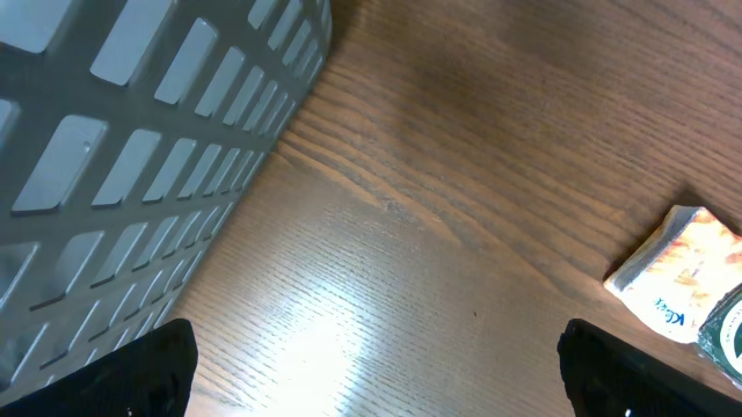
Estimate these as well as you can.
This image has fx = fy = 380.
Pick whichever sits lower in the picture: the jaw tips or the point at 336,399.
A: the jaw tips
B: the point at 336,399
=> B
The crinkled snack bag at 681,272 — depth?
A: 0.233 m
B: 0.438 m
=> A
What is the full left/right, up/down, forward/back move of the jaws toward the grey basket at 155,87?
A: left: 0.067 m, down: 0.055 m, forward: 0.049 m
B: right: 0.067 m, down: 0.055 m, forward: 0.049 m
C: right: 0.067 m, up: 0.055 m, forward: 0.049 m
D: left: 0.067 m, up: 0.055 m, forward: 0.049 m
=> D
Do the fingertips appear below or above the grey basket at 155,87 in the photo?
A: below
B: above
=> A
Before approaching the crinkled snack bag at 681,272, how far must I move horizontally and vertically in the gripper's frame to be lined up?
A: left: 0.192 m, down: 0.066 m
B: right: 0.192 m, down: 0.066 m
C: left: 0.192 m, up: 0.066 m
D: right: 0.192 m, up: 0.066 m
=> B
